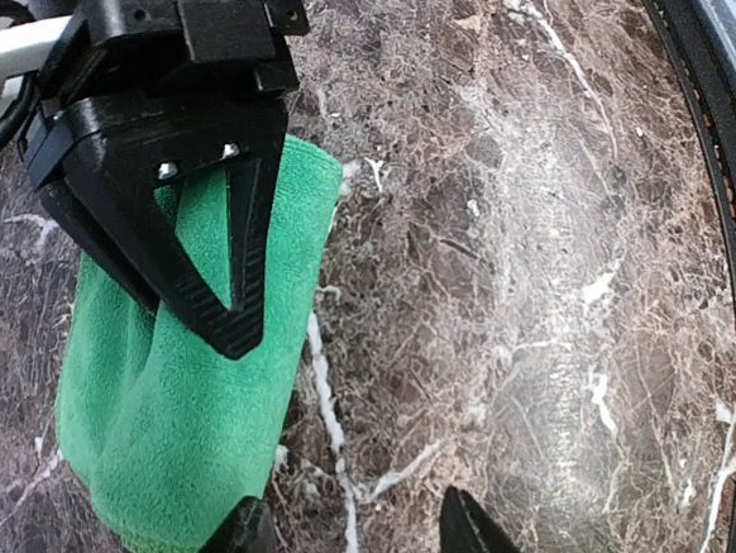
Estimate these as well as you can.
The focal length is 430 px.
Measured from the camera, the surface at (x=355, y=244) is 184 mm away.
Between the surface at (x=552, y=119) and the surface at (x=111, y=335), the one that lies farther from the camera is the surface at (x=552, y=119).
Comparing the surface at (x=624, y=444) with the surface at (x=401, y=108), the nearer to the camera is the surface at (x=624, y=444).
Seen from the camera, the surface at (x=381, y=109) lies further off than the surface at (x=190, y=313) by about 84 mm.
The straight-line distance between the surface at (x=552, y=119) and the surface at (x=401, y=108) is 74 mm.
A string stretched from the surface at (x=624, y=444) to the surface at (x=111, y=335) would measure 226 mm.
